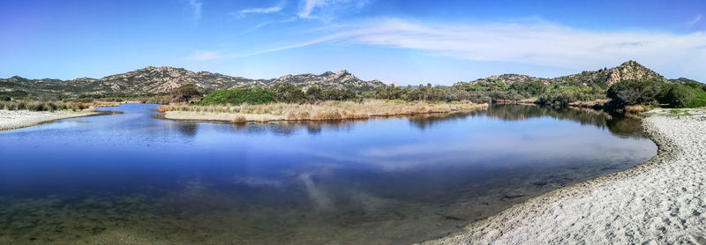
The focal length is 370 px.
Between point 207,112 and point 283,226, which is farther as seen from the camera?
point 207,112

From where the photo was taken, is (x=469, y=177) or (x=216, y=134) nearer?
(x=469, y=177)

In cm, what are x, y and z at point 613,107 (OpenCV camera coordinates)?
(4331, -257, 6075)

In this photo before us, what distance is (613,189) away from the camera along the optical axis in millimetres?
10461

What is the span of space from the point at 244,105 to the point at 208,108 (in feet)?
14.5

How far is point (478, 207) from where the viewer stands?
1037 centimetres

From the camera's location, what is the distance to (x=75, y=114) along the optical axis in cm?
4525

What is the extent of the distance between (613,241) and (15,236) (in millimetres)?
12397

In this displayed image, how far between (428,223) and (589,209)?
3790mm

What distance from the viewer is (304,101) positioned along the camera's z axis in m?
59.4

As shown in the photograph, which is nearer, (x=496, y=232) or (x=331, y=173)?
(x=496, y=232)

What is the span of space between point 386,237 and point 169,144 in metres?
18.9

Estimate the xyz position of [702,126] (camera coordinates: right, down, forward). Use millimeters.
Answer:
(23961, 273, 25109)

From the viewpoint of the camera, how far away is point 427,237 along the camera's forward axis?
8.24m

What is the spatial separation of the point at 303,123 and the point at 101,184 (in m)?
23.2

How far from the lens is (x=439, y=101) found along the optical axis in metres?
72.4

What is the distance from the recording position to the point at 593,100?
76.2 meters

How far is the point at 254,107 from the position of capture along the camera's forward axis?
151 ft

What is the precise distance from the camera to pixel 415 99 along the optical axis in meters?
77.7

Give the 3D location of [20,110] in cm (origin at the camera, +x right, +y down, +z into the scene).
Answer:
(-3903, -140, 4297)

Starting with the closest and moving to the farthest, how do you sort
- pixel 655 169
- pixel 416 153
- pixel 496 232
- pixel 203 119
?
pixel 496 232 → pixel 655 169 → pixel 416 153 → pixel 203 119

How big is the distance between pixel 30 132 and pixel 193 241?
94.4 ft

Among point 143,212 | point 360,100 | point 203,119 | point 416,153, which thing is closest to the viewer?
point 143,212
